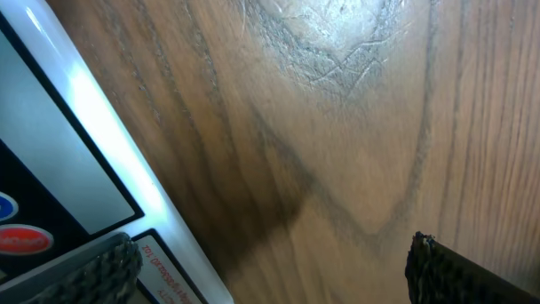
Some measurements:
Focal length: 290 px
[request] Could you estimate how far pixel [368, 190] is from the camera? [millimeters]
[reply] 137mm
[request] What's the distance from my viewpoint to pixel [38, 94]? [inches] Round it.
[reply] 3in
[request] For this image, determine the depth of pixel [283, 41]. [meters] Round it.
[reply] 0.10m
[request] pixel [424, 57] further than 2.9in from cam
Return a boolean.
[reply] true
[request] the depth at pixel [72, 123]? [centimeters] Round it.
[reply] 8cm
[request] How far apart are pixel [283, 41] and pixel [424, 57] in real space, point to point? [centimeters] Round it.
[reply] 6cm
